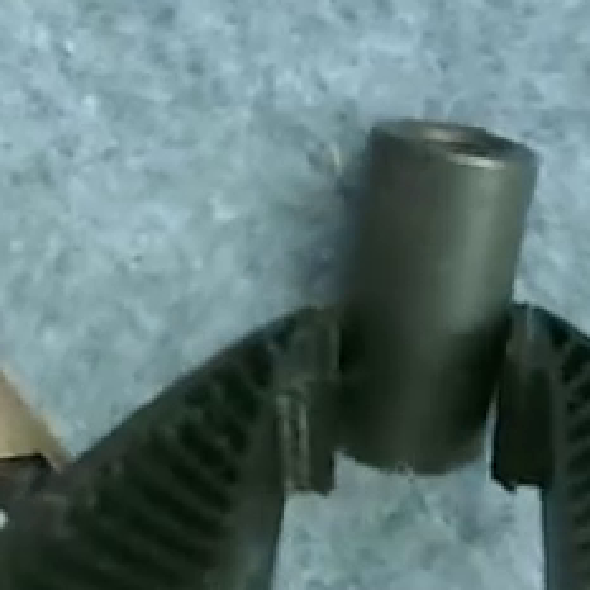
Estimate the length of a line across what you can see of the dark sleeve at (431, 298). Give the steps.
Real size ≈ 1.8 cm
Edges: (340, 281), (507, 313)
Size in pixels = √((507 - 340)² + (313 - 281)²) = 170 px
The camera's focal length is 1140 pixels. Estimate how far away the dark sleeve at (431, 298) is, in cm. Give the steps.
Depth = focal length × real size / size in pixels = 1140 × 1.8 / 170 = 12.1 cm
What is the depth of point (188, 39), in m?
0.13
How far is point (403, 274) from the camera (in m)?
0.11
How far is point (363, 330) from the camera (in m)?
0.12
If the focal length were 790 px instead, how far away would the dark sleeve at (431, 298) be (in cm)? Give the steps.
Depth = focal length × real size / size in pixels = 790 × 1.8 / 170 = 8.4 cm
